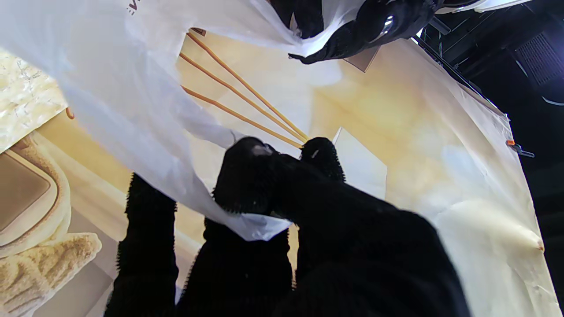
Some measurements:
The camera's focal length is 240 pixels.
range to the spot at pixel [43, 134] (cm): 34.8
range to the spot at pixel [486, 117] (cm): 87.4
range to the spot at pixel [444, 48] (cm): 306.1
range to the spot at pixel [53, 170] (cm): 33.4
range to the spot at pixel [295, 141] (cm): 53.2
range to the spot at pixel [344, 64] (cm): 65.6
